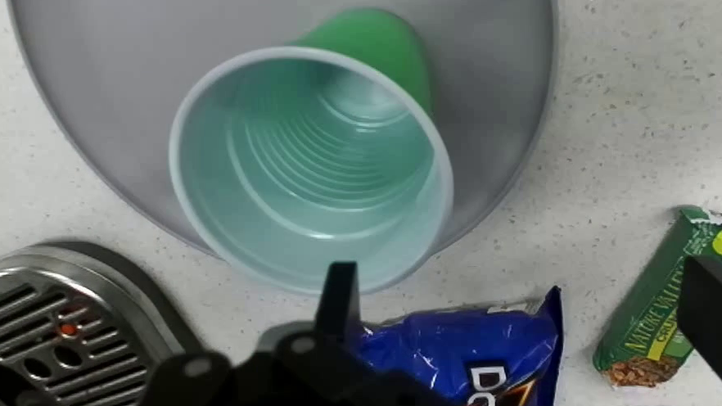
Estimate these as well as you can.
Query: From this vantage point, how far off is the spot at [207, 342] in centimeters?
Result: 41.5
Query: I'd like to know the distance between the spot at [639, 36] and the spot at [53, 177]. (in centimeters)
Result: 31.9
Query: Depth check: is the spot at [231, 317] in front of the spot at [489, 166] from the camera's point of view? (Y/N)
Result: N.
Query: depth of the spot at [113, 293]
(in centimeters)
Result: 35.4
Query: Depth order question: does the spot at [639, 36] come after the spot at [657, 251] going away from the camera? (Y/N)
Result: N.
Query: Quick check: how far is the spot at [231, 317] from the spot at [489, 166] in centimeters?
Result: 20.2
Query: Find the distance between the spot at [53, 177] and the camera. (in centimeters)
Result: 35.8
